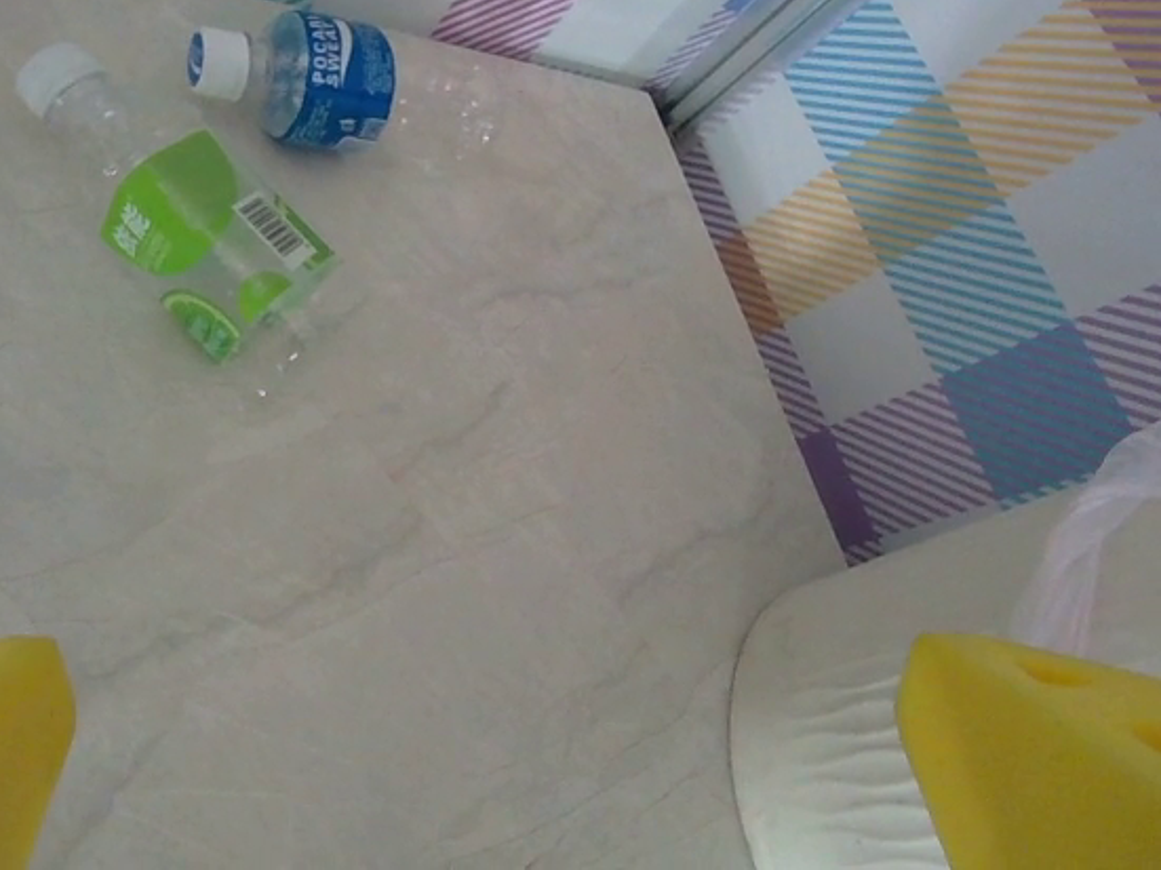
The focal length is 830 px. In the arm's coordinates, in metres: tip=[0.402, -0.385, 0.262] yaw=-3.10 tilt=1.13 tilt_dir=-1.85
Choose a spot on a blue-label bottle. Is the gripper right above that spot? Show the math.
Blue-label bottle: at (310, 76)
Where the gripper would land: (56, 823)
Gap right in the picture ≈ 0.020 m
Gap up in the picture ≈ 0.299 m
Picture right, in the arm's axes = (cos(yaw), sin(yaw)) = (cos(-3.10), sin(-3.10)) = (-0.999, -0.042)
Picture up, in the arm's axes = (-sin(yaw), cos(yaw)) = (0.042, -0.999)
Move = gap right · picture right + gap up · picture up = 0.020 · (-0.999, -0.042) + 0.299 · (0.042, -0.999) = (-0.007, -0.300) m
Target = tip + move = (0.402, -0.385) + (-0.007, -0.300) = (0.395, -0.685) m
Distance to move = √((-0.007)² + (-0.300)²) = 0.300 m
Lined up (within 0.02 m)? 0.300 ≥ 0.02, so no
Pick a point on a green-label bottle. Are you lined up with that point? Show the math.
Green-label bottle: at (205, 239)
Where the gripper would land: (56, 823)
Gap right in the picture ≈ -0.007 m (as if seen from straight overhead; perspective puts the point's pixel right of the landing spot)
Gap up in the picture ≈ 0.192 m
Picture right, in the arm's axes = (cos(yaw), sin(yaw)) = (cos(-3.10), sin(-3.10)) = (-0.999, -0.042)
Picture up, in the arm's axes = (-sin(yaw), cos(yaw)) = (0.042, -0.999)
Move = gap right · picture right + gap up · picture up = -0.007 · (-0.999, -0.042) + 0.192 · (0.042, -0.999) = (0.015, -0.192) m
Target = tip + move = (0.402, -0.385) + (0.015, -0.192) = (0.417, -0.577) m
Distance to move = √(0.015² + (-0.192)²) = 0.193 m
Lined up (within 0.02 m)? 0.193 ≥ 0.02, so no
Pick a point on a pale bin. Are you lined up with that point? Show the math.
Pale bin: at (827, 723)
Where the gripper would land: (56, 823)
Gap right in the picture ≈ 0.289 m
Gap up in the picture ≈ 0.044 m
Picture right, in the arm's axes = (cos(yaw), sin(yaw)) = (cos(-3.10), sin(-3.10)) = (-0.999, -0.042)
Picture up, in the arm's axes = (-sin(yaw), cos(yaw)) = (0.042, -0.999)
Move = gap right · picture right + gap up · picture up = 0.289 · (-0.999, -0.042) + 0.044 · (0.042, -0.999) = (-0.287, -0.056) m
Target = tip + move = (0.402, -0.385) + (-0.287, -0.056) = (0.115, -0.441) m
Distance to move = √((-0.287)² + (-0.056)²) = 0.292 m
Lined up (within 0.02 m)? 0.292 ≥ 0.02, so no
